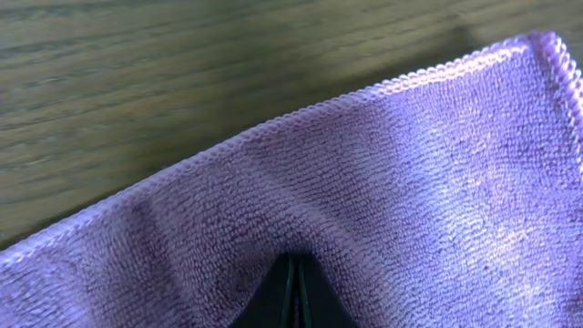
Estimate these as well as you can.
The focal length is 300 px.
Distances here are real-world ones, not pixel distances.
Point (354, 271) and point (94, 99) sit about 4.2 inches from each other.
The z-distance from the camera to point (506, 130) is 4.7 inches.
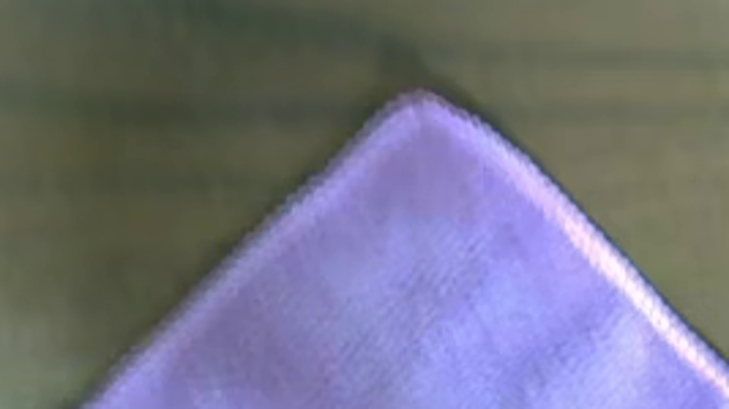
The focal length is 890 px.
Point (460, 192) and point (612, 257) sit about 1.5 inches from each other.
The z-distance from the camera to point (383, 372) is 7.2 inches.
